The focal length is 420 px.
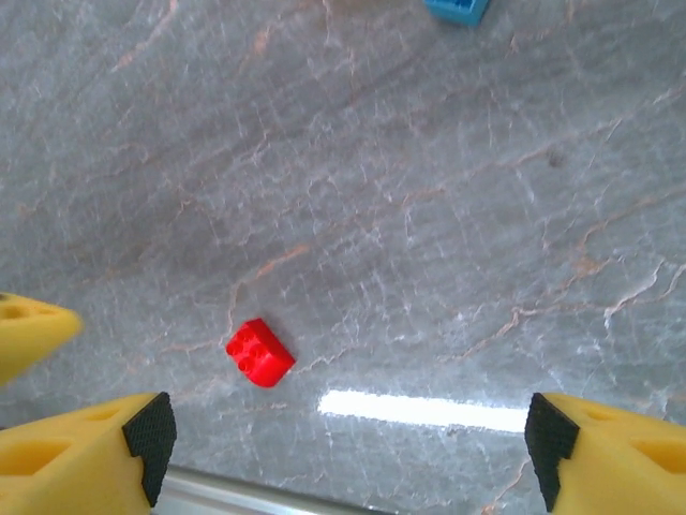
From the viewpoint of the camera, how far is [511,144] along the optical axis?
0.825 ft

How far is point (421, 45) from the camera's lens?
274 millimetres

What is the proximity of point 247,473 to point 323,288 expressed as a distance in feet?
0.585

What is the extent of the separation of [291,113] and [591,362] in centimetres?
26.3

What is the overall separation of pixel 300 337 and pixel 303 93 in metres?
0.185

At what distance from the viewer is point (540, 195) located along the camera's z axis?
24.5 centimetres

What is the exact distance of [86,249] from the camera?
0.443 m

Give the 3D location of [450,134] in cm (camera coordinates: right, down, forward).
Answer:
(6.6, -7.6, 26.7)

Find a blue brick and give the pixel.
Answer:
(456,9)

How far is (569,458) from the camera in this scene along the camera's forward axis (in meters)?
0.077

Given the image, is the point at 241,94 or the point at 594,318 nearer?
the point at 594,318

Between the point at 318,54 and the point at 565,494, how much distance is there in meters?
0.307

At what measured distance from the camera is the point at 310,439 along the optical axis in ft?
1.059

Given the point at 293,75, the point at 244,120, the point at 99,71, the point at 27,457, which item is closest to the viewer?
the point at 27,457

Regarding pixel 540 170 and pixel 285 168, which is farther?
pixel 285 168

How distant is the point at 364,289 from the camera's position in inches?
11.73

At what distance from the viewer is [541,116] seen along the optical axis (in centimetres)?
24.3

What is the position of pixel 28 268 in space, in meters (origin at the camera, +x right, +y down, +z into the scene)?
(-0.380, 0.018, 0.495)
